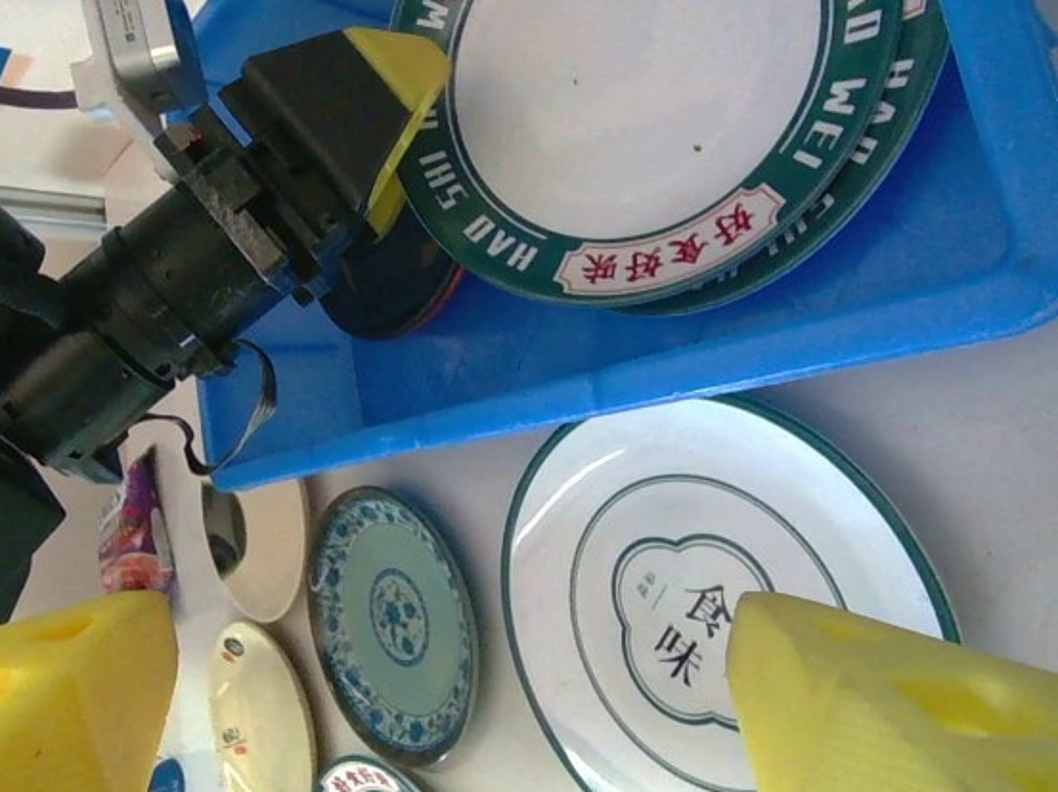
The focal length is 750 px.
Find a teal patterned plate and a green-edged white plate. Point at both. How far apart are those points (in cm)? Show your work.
Teal patterned plate: pixel (393, 620), depth ≈ 42.8 cm
Green-edged white plate: pixel (925, 35), depth ≈ 20.4 cm
Difference across the image ≈ 28.6 cm
Depth difference = 42.8 - 20.4 = 22.4 cm
Distance = √(difference across the image² + depth difference²) = √(28.6² + 22.4²) = 36.3 cm
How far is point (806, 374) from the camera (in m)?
0.168
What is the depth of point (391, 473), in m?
0.430
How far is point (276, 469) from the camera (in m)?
0.336
